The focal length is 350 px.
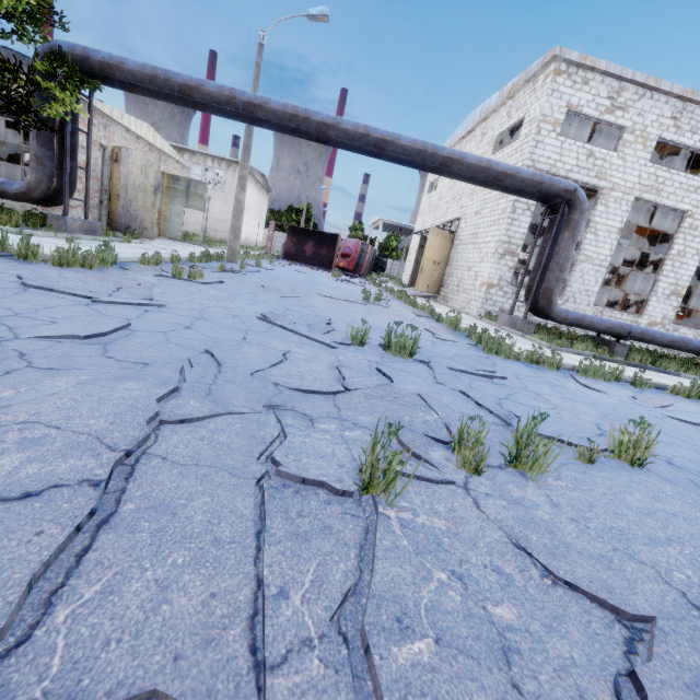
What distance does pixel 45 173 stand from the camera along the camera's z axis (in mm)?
10602

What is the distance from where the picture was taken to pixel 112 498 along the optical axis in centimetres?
152

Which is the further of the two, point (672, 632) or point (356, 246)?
point (356, 246)

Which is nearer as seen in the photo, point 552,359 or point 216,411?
point 216,411

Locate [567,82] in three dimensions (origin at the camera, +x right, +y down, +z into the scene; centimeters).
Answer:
(917, -1129, 1478)

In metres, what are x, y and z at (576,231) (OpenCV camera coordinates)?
(7.77, -4.06, 11.98)

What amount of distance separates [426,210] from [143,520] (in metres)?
33.0

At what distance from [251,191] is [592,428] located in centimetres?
4192

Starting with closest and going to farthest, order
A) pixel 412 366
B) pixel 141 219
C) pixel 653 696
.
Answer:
pixel 653 696 < pixel 412 366 < pixel 141 219

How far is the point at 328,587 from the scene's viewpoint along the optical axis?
1.29 metres

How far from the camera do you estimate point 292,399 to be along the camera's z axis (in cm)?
290

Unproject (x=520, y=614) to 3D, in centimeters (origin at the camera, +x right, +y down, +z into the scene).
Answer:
(67, 104, 138)

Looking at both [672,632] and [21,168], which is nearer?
[672,632]

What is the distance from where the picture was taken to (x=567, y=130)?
811 inches

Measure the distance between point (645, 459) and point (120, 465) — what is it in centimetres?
402

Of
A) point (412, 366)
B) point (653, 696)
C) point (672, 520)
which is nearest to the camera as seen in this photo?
point (653, 696)

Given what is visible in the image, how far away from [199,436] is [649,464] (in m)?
3.96

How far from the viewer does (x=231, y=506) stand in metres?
1.57

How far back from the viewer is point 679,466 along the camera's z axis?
3.44m

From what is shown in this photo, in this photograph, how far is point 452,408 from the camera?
11.0 ft

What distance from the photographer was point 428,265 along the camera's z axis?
70.7 ft

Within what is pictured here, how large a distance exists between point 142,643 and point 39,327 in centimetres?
335

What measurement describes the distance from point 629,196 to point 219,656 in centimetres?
2164
